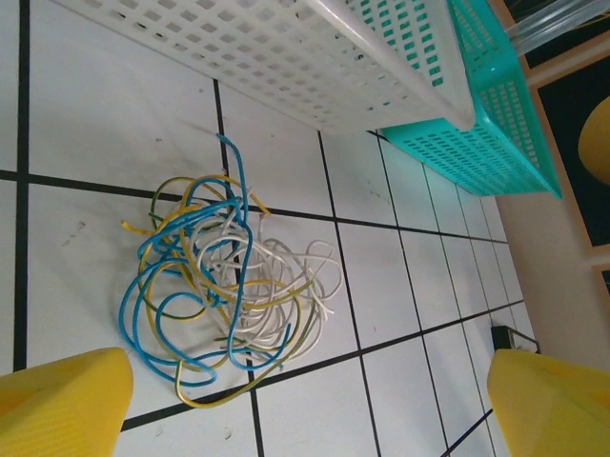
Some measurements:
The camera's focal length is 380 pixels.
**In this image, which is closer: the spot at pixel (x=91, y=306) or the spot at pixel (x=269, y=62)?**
The spot at pixel (x=91, y=306).

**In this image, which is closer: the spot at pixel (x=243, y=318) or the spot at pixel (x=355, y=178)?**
The spot at pixel (x=243, y=318).

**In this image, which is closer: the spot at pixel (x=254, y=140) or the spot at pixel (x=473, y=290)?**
The spot at pixel (x=254, y=140).

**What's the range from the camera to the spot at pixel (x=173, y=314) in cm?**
Approx. 17.6cm.

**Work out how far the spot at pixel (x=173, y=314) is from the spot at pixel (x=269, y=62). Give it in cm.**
Approx. 13.9cm.

